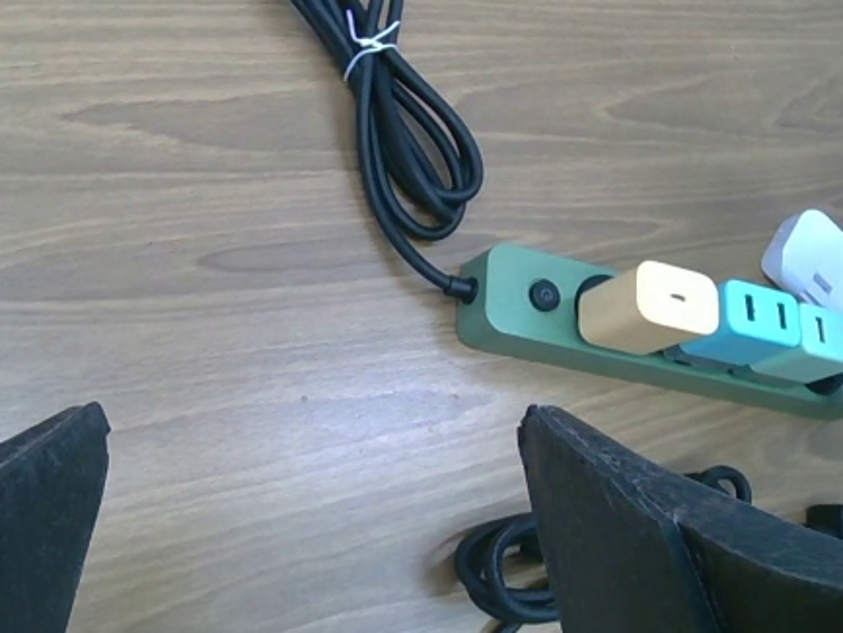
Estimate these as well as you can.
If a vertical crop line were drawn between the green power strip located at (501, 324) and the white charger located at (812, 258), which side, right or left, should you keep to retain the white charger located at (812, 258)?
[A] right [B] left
A
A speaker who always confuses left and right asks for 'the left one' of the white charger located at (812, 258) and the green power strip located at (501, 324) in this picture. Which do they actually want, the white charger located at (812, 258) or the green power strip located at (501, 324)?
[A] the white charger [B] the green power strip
A
